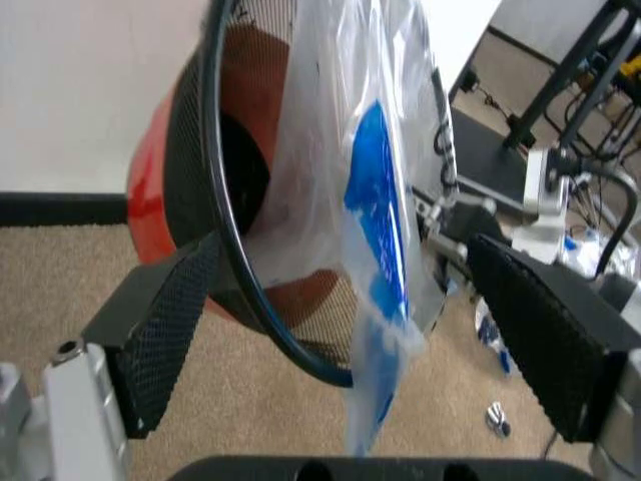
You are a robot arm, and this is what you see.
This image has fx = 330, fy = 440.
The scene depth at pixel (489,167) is 119.1 cm.
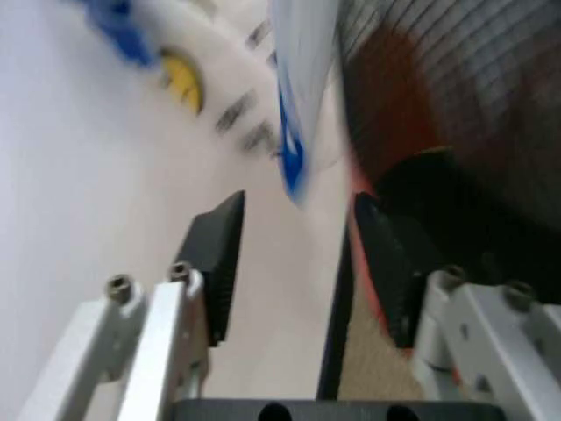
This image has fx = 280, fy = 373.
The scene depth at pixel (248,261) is 41.1 cm.
